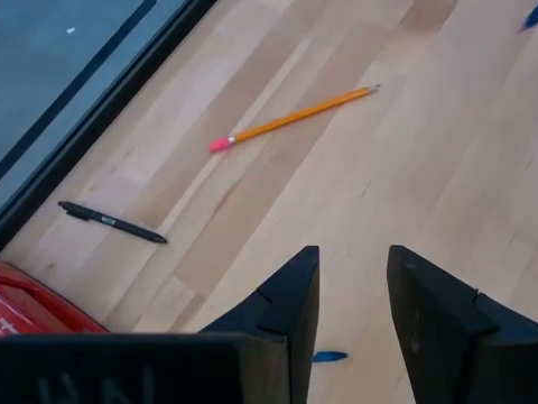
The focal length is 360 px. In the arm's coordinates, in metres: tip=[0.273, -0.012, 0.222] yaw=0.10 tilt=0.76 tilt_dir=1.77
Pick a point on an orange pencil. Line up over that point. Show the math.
Orange pencil: at (223, 141)
Where the gripper would land: (357, 330)
Gap right in the picture ≈ -0.144 m
Gap up in the picture ≈ 0.202 m
Picture right, in the arm's axes = (cos(yaw), sin(yaw)) = (cos(0.10), sin(0.10)) = (0.995, 0.100)
Picture up, in the arm's axes = (-sin(yaw), cos(yaw)) = (-0.100, 0.995)
Move = gap right × picture right + gap up × picture up = -0.144 × (0.995, 0.100) + 0.202 × (-0.100, 0.995) = (-0.163, 0.187) m
Target = tip + move = (0.273, -0.012) + (-0.163, 0.187) = (0.110, 0.175) m
Distance to move = √((-0.163)² + 0.187²) = 0.248 m
Lined up already (within 0.02 m)? 0.248 ≥ 0.02, so no
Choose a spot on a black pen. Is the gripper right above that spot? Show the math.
Black pen: at (76, 211)
Where the gripper would land: (357, 330)
Gap right in the picture ≈ -0.309 m
Gap up in the picture ≈ 0.126 m
Picture right, in the arm's axes = (cos(yaw), sin(yaw)) = (cos(0.10), sin(0.10)) = (0.995, 0.100)
Picture up, in the arm's axes = (-sin(yaw), cos(yaw)) = (-0.100, 0.995)
Move = gap right × picture right + gap up × picture up = -0.309 × (0.995, 0.100) + 0.126 × (-0.100, 0.995) = (-0.320, 0.094) m
Target = tip + move = (0.273, -0.012) + (-0.320, 0.094) = (-0.047, 0.082) m
Distance to move = √((-0.320)² + 0.094²) = 0.334 m
Lined up (within 0.02 m)? 0.334 ≥ 0.02, so no
